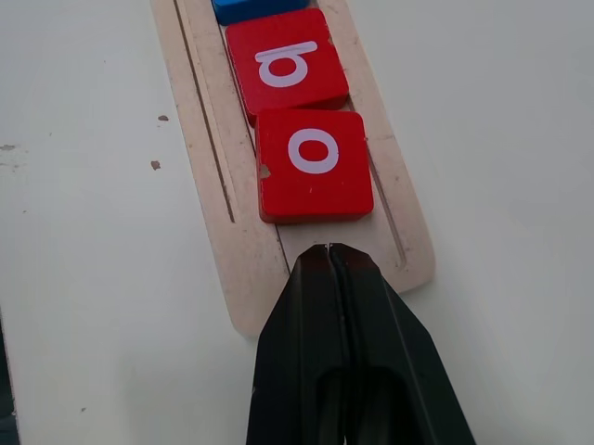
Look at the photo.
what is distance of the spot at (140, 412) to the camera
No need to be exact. 0.11 m
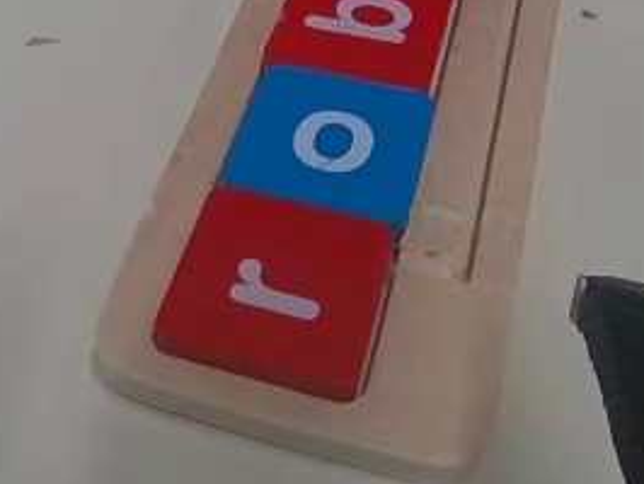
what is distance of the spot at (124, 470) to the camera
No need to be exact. 0.15 m
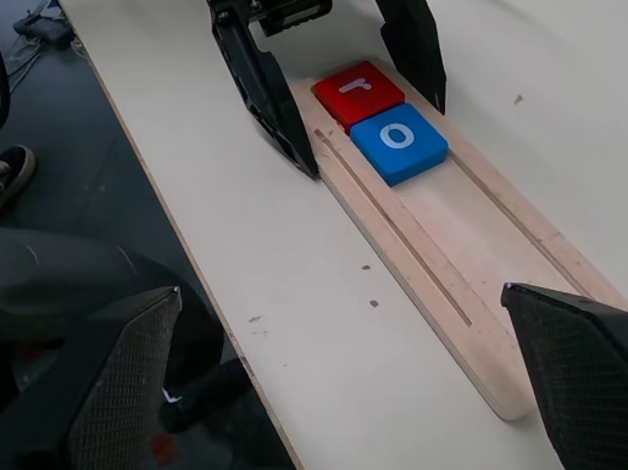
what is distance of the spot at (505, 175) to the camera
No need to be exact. 0.22 m
